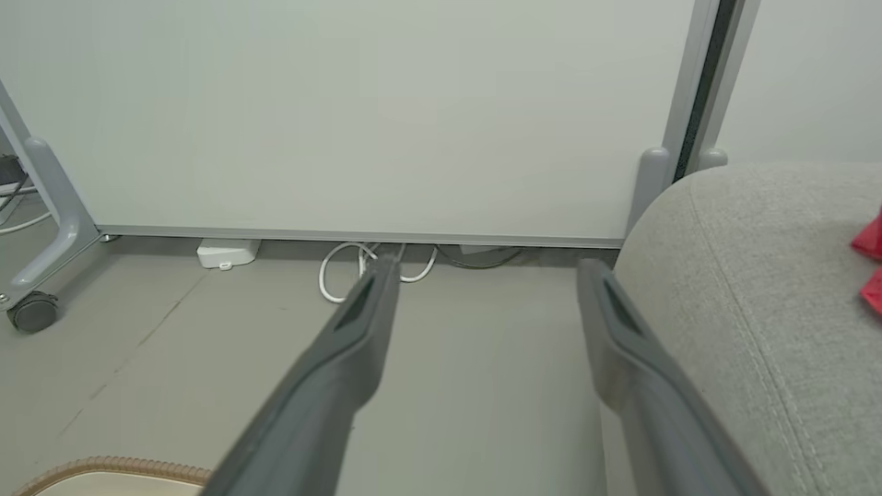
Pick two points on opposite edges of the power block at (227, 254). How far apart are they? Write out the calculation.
Actual size: about 9.6 cm
Endpoints: (197, 253), (255, 255)
Apparent size = sqrt((255 - 197)^2 + (255 - 253)^2) = 58 px
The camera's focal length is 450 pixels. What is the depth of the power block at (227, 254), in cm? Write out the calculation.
Distance from the camera = focal length * actual size / apparent size = 450 * 9.6 / 58 = 74.5 cm
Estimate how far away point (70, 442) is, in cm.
52.2
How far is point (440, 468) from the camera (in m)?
0.506
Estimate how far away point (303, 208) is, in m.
0.721
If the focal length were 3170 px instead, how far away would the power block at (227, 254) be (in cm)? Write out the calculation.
Distance from the camera = focal length * actual size / apparent size = 3170 * 9.6 / 58 = 524.7 cm
